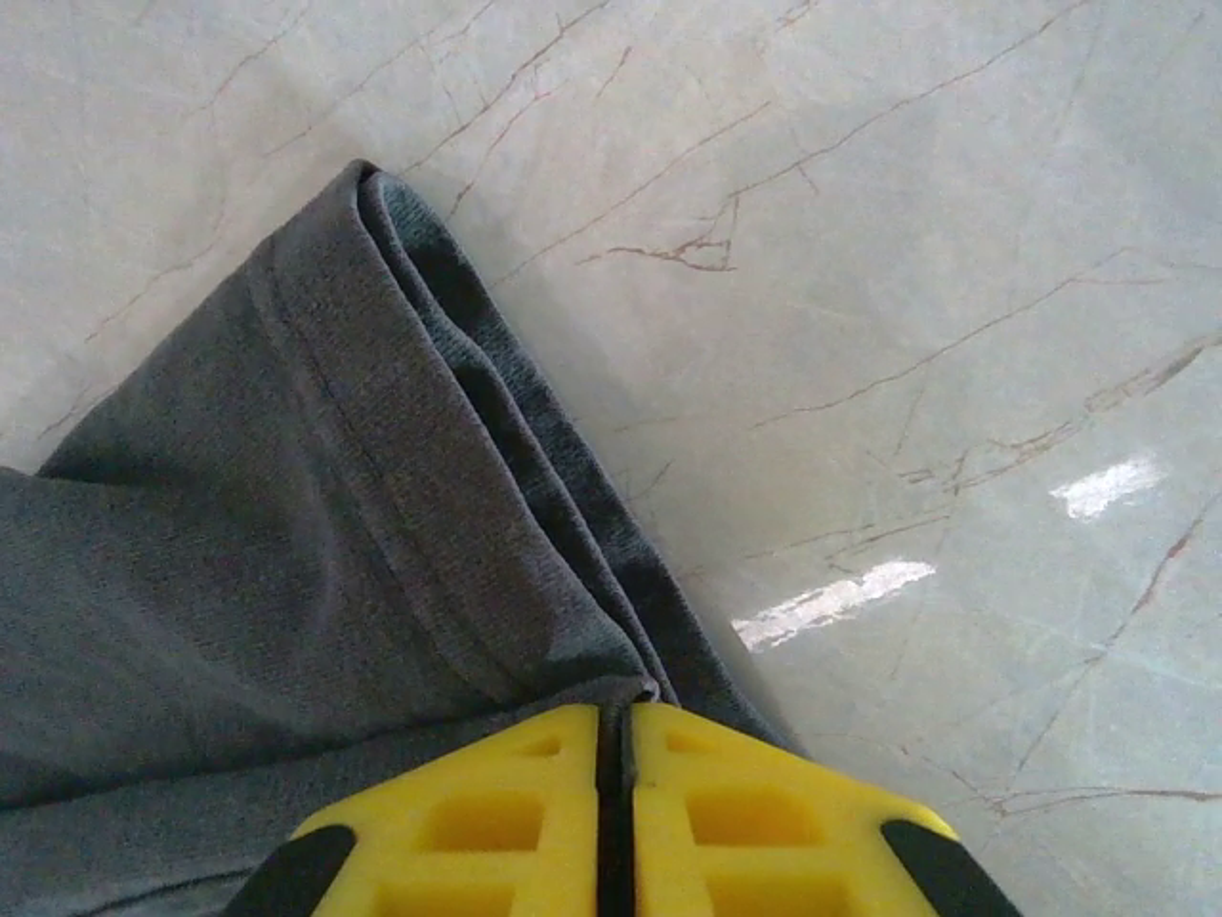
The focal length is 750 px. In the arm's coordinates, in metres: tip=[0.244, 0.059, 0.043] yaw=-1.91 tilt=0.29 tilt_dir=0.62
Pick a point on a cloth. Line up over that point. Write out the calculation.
Cloth: at (333, 549)
Spot straight below the gripper: (636, 683)
Error right in the picture ≈ -0.046 m
Error up in the picture ≈ 0.016 m
Picture right, in the arm's axes = (cos(yaw), sin(yaw)) = (cos(-1.91), sin(-1.91)) = (-0.333, -0.943)
Picture up, in the arm's axes = (-sin(yaw), cos(yaw)) = (0.943, -0.333)
Move = error right × picture right + error up × picture up = -0.046 × (-0.333, -0.943) + 0.016 × (0.943, -0.333) = (0.030, 0.038) m
Target = tip + move = (0.244, 0.059) + (0.030, 0.038) = (0.274, 0.097) m
Length of the move = √(0.030² + 0.038²) = 0.048 m
Lined up before moving (within 0.02 m)? 0.048 ≥ 0.02, so no
